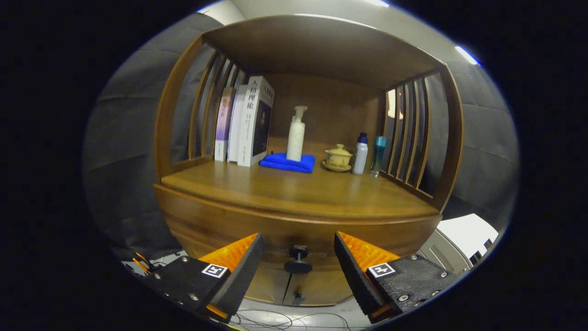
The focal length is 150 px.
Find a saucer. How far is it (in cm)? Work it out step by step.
Position in the image: (340, 169)
Edges: (322, 164), (349, 169)
Size in pixels = sqrt((349 - 322)^2 + (169 - 164)^2) = 27 px
Real size ≈ 7.8 cm
Depth = focal length * real size / size in pixels = 150 * 7.8 / 27 = 43.3 cm
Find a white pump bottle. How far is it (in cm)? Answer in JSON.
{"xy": [296, 125], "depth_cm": 39.6}
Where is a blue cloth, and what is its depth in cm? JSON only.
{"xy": [274, 161], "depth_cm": 38.3}
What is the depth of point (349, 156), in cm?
39.8
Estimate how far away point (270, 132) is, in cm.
50.6
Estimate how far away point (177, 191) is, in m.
0.184
